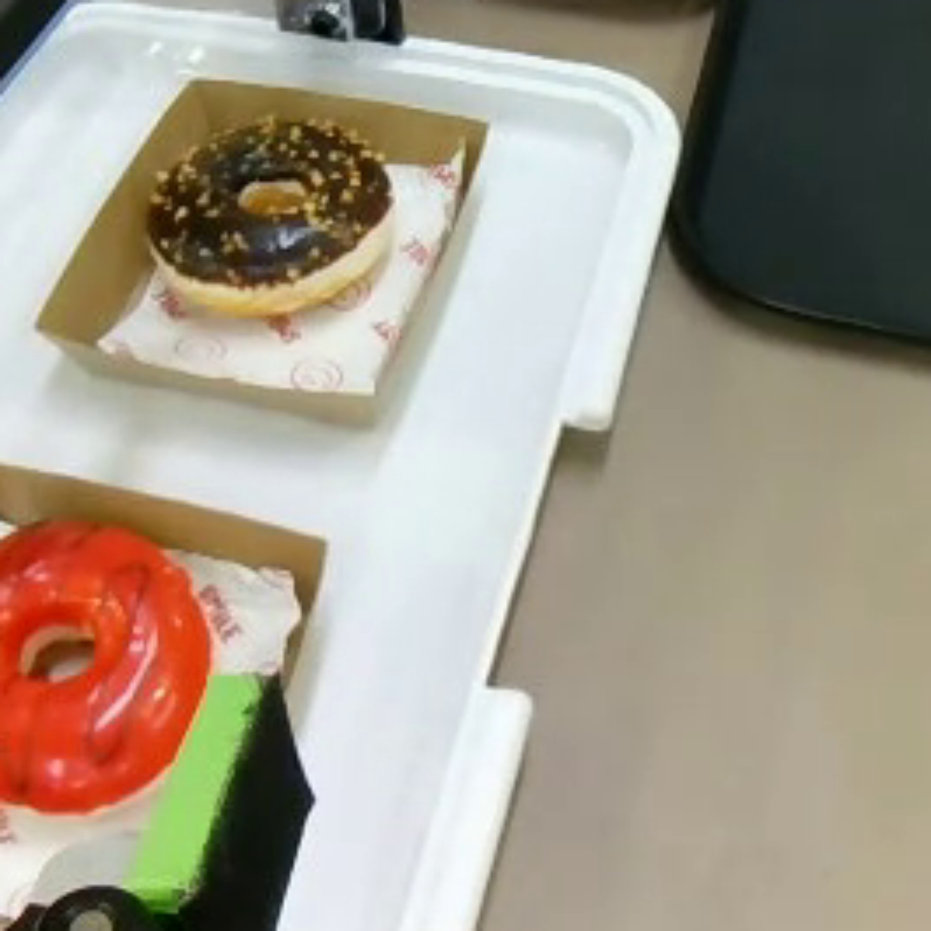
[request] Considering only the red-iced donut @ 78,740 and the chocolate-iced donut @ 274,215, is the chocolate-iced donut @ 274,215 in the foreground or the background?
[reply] the background
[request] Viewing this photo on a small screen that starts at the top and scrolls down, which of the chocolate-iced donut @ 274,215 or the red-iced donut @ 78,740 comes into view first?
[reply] the chocolate-iced donut
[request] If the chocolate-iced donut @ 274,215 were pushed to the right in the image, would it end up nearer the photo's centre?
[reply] yes
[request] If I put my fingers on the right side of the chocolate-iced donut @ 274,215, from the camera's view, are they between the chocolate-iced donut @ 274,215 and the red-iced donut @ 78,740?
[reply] no
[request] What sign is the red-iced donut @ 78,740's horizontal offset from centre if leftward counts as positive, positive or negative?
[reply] positive
